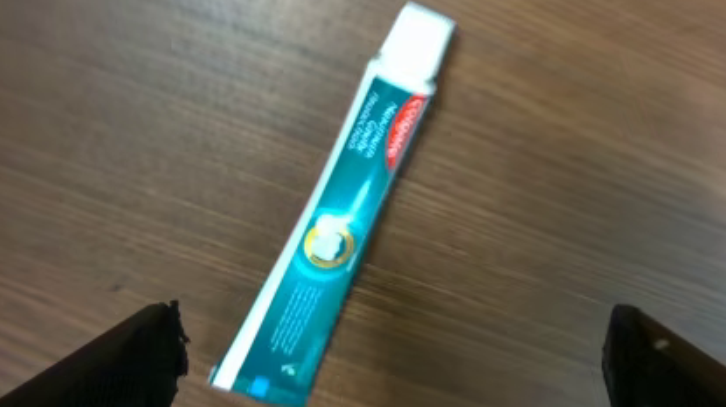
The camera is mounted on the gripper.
In your own frame, how far and which ways do you need to move to touch the white cap?
A: right 6 millimetres / down 21 millimetres / forward 87 millimetres B: right 6 millimetres / up 21 millimetres / forward 87 millimetres
Answer: B
On which side, left or right, of the fingers is the teal toothpaste tube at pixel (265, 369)?
A: left B: right
Answer: A
In this wrist-cam shot, should you move up or down to point straight at the teal toothpaste tube?
A: down B: up
Answer: A
Distance the end effector must still advance to come level with the teal toothpaste tube?
A: 67 millimetres B: 124 millimetres
Answer: A
